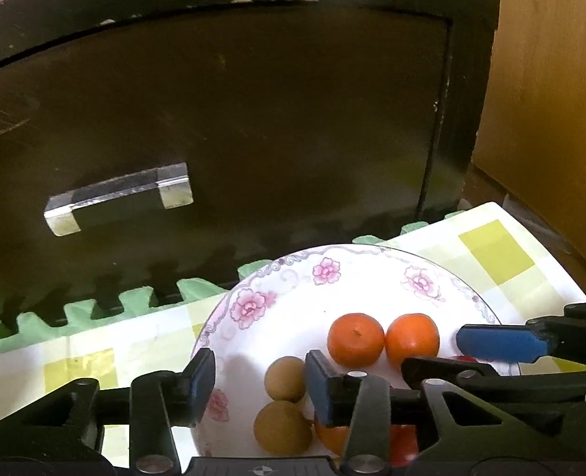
Along the camera's viewing axis, the white floral plate at (263, 306) is 8.5 inches out.
The range from the camera to pixel (79, 440) is 2.2 inches.
The depth of the metal handle at (118, 198) is 7.3 inches.
The actual distance between the white floral plate at (263, 306) and the dark wooden cabinet at (214, 133) is close to 4.2 inches.
Seen from the camera, pixel (30, 286) lies at a depth of 8.3 inches.
How much farther pixel (218, 441) is than pixel (96, 396) from the camera: 2.6 inches.
The z-distance from the camera to the dark wooden cabinet at (214, 133) is 8.0 inches.
